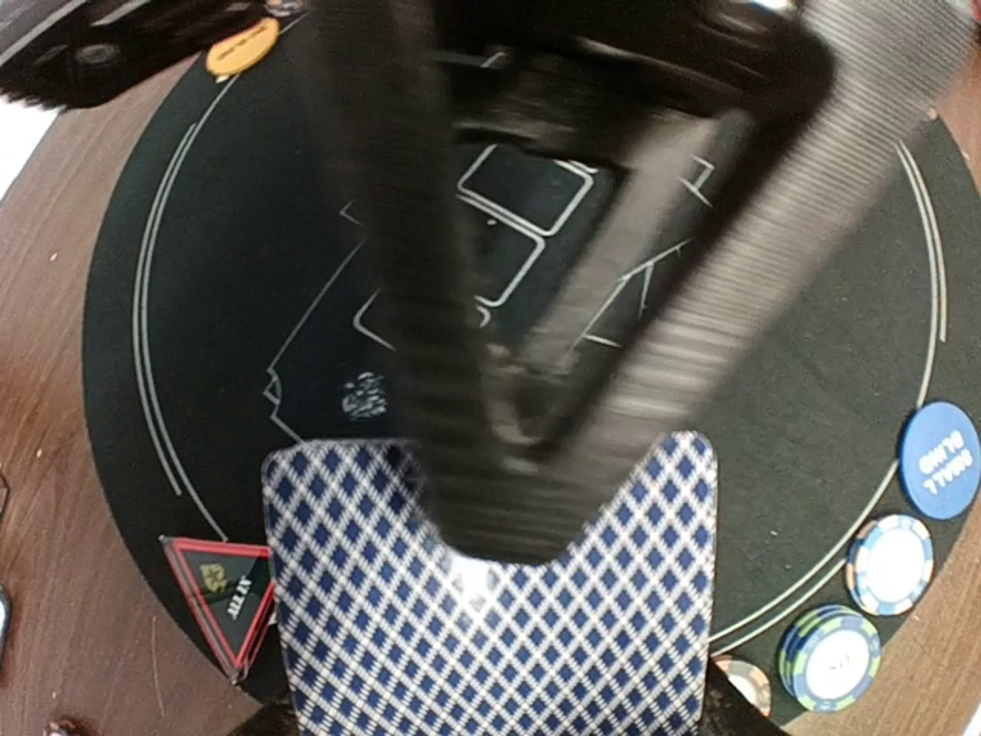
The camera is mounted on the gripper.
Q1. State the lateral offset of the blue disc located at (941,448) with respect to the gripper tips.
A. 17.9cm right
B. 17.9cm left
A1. A

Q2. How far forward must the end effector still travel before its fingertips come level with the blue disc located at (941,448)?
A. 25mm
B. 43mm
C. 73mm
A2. C

